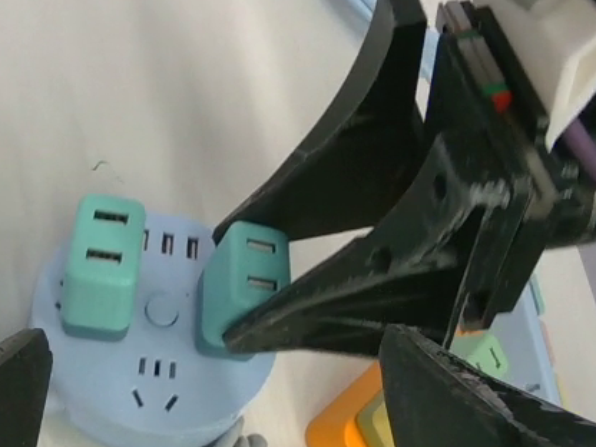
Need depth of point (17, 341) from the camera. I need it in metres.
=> About 0.124 meters
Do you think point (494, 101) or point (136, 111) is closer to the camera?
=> Point (494, 101)
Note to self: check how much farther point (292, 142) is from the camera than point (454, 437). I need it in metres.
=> About 0.312 meters
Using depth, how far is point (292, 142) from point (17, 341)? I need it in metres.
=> About 0.307 meters
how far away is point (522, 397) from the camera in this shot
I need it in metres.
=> About 0.103 meters
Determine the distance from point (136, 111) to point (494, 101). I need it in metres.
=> About 0.219 meters
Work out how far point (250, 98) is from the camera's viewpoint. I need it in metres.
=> About 0.401 meters
